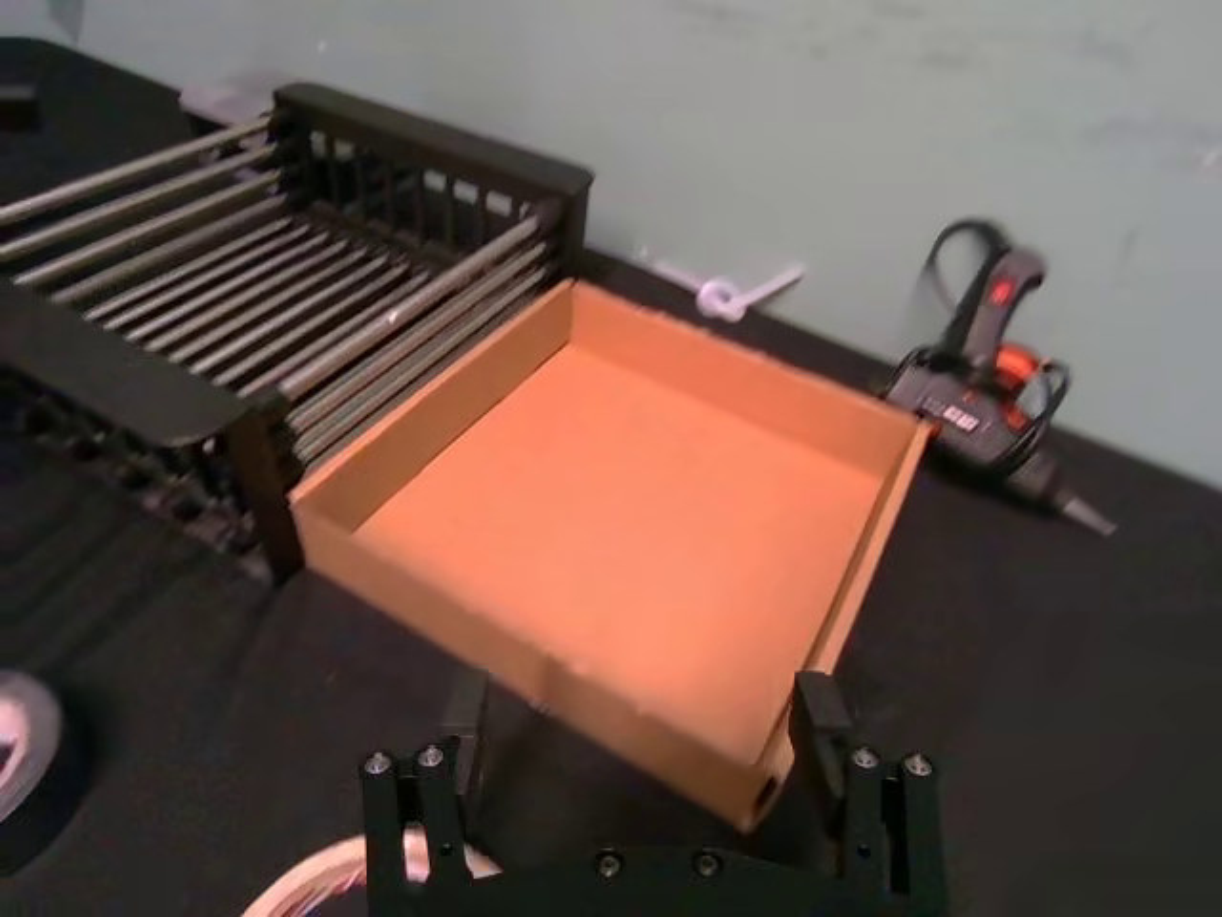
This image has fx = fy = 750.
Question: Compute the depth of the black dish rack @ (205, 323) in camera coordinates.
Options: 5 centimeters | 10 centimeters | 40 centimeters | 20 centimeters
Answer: 40 centimeters

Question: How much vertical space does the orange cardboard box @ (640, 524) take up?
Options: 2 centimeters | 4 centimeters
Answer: 4 centimeters

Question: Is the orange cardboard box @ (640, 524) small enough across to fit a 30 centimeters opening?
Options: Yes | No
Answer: Yes

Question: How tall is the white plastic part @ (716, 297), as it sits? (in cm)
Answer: 3 centimeters

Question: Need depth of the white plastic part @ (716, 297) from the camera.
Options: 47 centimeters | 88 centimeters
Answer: 47 centimeters

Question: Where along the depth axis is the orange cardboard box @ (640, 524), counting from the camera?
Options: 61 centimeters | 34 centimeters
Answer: 34 centimeters

